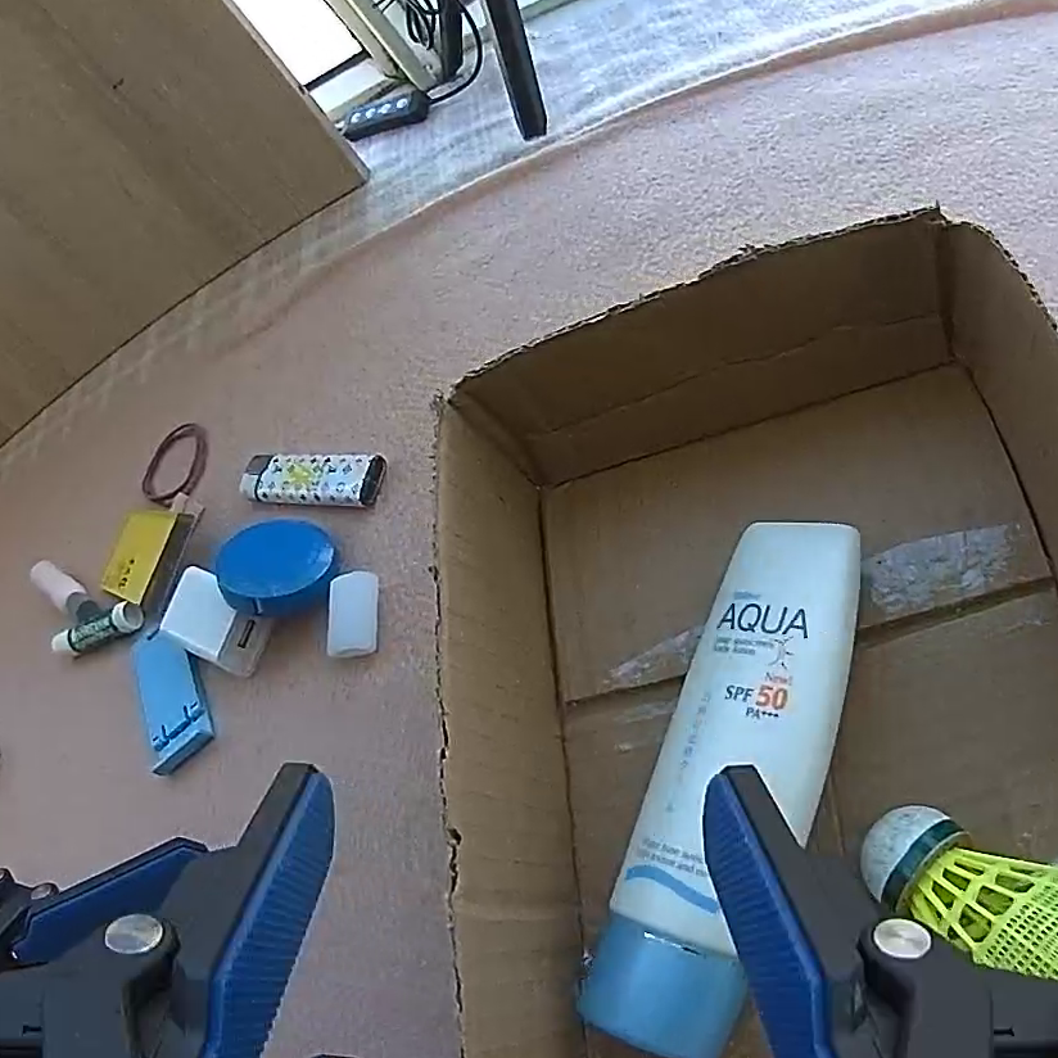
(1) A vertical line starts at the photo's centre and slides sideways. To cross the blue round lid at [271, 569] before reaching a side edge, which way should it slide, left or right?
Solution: Left.
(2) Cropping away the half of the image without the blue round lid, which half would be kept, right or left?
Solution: Left.
